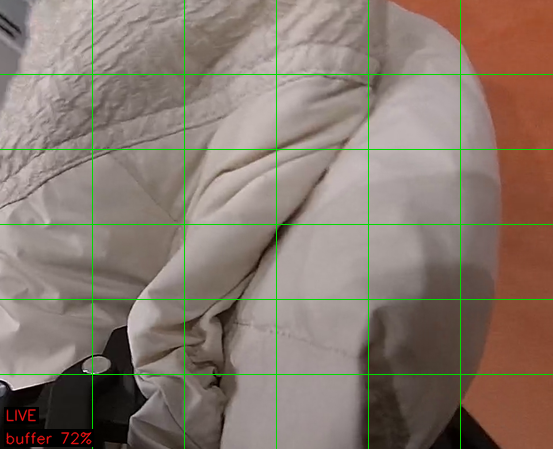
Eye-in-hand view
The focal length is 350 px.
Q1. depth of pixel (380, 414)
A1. It's about 6 centimeters away.

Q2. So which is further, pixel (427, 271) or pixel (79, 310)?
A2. The farther one is pixel (79, 310).

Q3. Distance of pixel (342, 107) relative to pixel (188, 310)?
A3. Somewhere around 6 centimeters.

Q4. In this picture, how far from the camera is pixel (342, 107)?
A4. It's roughly 9 centimeters from the lens.

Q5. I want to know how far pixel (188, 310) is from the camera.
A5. It's about 8 centimeters away.

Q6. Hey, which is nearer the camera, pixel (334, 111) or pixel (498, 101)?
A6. Looks like pixel (334, 111).

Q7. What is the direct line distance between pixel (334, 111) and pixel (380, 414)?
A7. I'd say 7 centimeters.

